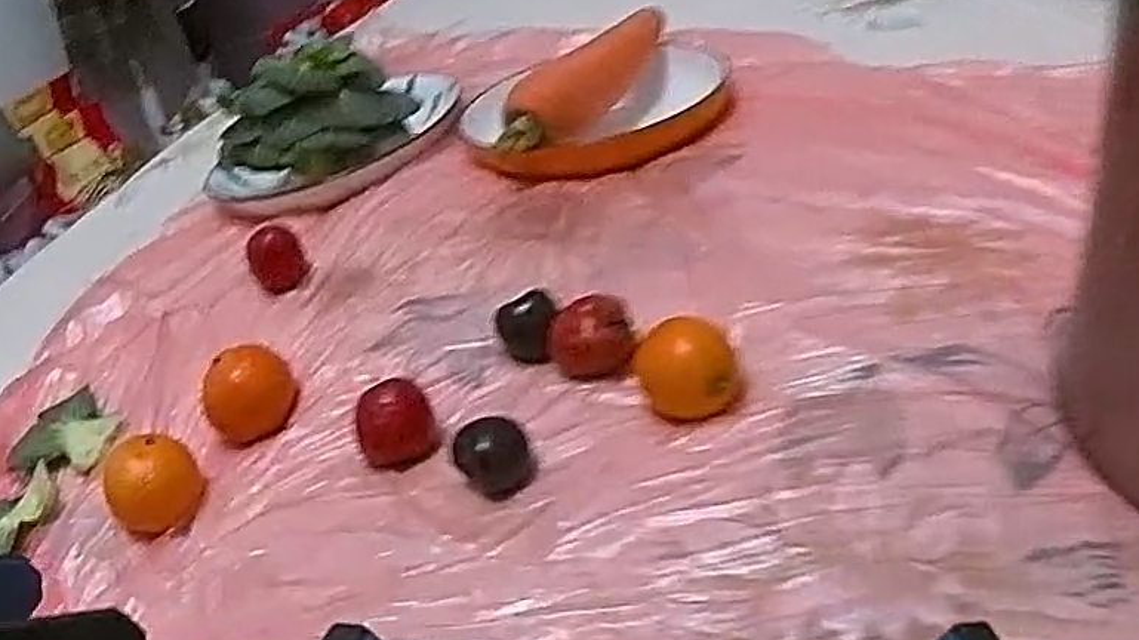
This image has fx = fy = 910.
If the orange at pixel (689, 380) is tapped gently on its right side as the camera sees it, so it shifts a bit, are the red apple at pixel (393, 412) and the orange at pixel (689, 380) further apart or closer together afterwards?
Options: further apart | closer together
-> closer together
Which way should the camera pan to push the red apple further from the centre of the view, left or right?
Options: left | right
-> right
